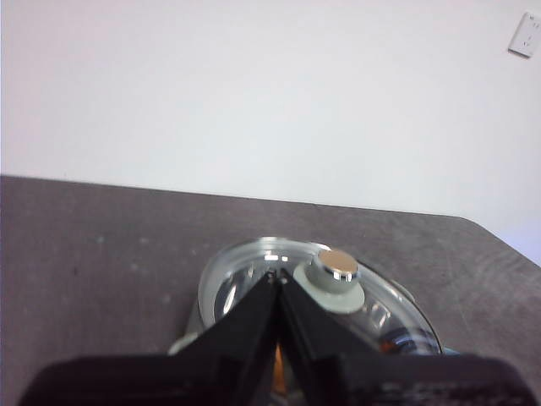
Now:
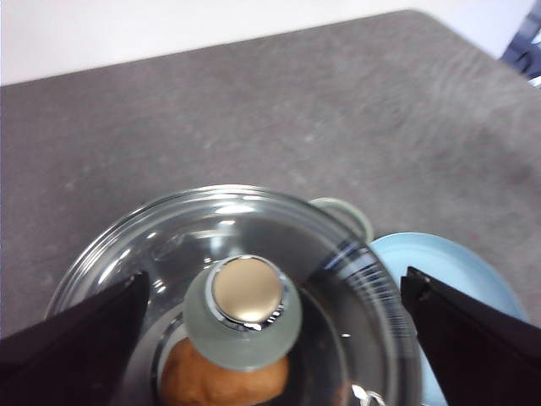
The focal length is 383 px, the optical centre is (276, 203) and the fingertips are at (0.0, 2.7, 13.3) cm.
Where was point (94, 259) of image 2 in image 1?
[226, 261]
